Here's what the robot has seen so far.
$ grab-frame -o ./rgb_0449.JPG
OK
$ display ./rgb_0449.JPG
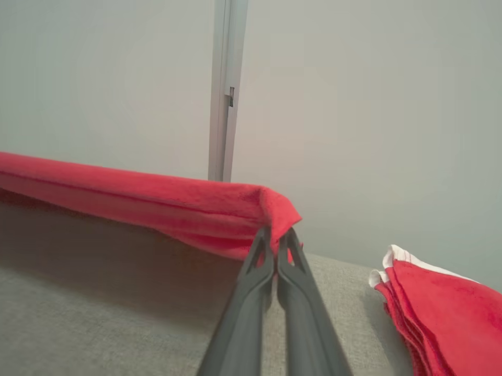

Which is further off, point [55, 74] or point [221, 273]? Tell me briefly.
point [55, 74]

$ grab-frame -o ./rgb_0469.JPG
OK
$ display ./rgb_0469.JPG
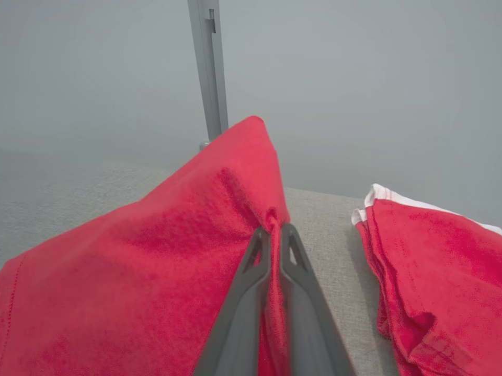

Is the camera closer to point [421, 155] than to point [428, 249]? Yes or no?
No

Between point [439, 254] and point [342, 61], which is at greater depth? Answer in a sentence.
Point [342, 61] is further.

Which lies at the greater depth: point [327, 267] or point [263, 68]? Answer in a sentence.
That's point [263, 68].

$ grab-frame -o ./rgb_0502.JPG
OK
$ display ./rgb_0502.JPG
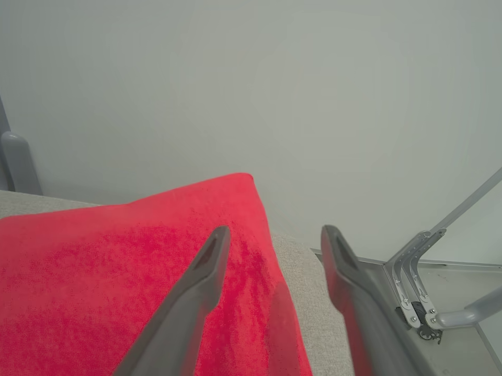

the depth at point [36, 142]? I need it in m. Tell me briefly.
Depth: 0.505 m.

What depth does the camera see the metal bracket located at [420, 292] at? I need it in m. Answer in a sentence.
It's 0.737 m away.

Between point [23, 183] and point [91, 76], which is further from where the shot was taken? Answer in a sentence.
Point [23, 183] is the more distant one.

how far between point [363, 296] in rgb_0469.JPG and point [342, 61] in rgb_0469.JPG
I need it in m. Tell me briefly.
Close to 0.400 m.

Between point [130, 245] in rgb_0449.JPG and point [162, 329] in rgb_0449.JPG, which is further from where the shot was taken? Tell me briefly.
Farther: point [130, 245] in rgb_0449.JPG

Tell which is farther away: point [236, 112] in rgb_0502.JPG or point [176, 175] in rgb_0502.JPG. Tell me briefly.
Point [176, 175] in rgb_0502.JPG.

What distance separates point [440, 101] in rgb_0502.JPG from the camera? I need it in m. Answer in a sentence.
That's 0.442 m.

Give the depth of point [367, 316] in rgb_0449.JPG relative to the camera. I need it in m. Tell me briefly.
0.204 m.

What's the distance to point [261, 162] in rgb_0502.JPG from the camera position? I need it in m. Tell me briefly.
Maybe 0.536 m.

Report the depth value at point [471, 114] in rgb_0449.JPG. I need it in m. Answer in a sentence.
Its depth is about 0.409 m.

